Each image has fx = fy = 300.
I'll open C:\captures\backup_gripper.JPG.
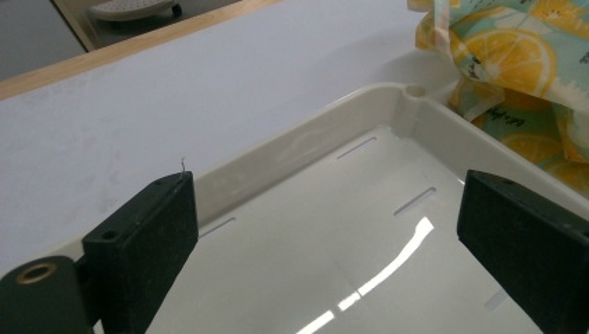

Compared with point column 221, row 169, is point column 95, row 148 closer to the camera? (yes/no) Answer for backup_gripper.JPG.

No.

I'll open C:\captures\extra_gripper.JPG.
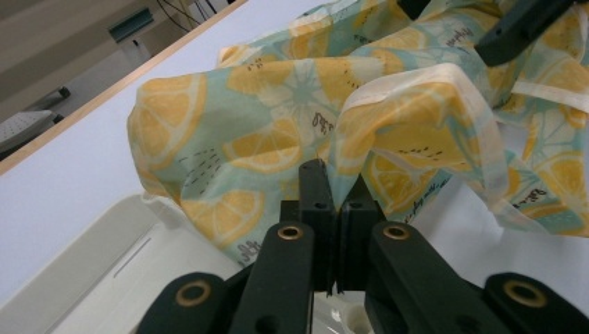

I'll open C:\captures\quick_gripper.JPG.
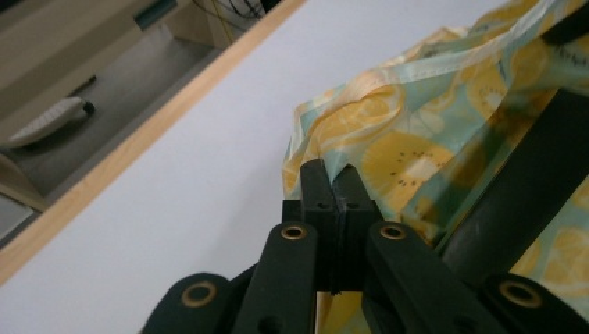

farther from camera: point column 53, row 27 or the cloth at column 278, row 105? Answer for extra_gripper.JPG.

Point column 53, row 27.

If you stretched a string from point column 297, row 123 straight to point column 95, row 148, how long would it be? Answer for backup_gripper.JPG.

17.2 centimetres.

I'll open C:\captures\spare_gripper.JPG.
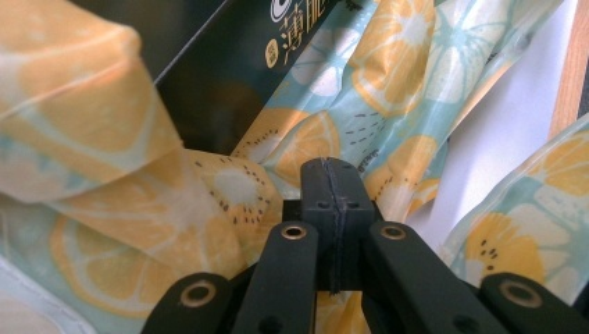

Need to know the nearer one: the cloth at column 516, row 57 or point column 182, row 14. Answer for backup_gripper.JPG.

The cloth at column 516, row 57.

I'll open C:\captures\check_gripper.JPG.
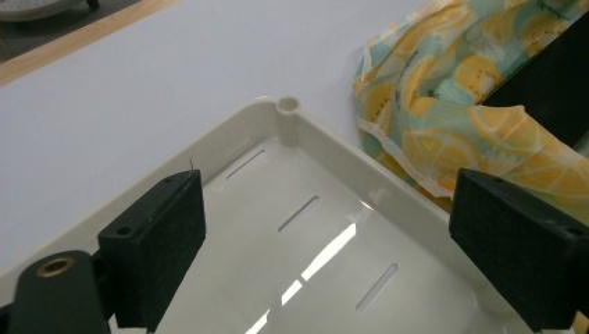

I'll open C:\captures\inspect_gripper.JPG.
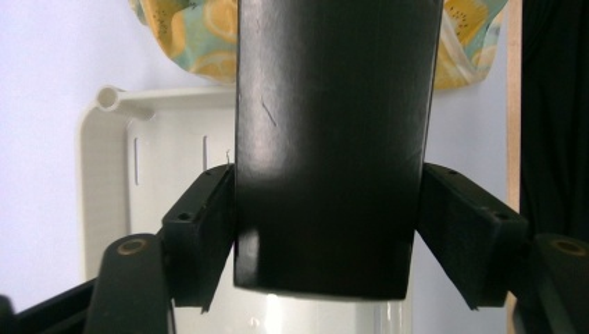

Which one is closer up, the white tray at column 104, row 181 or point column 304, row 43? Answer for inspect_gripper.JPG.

Point column 304, row 43.

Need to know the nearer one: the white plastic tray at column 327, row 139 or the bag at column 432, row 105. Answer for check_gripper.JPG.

The bag.

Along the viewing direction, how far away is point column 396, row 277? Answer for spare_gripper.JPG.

5.7 centimetres.

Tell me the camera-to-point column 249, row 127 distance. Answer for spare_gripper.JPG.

12.8 centimetres.

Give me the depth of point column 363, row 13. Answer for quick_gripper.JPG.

43.3 centimetres.

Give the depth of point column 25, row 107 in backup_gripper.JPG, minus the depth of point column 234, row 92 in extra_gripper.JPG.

15.3 centimetres.

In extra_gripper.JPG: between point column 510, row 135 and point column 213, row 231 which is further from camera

Point column 510, row 135.

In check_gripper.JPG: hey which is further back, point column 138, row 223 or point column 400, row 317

Point column 400, row 317.

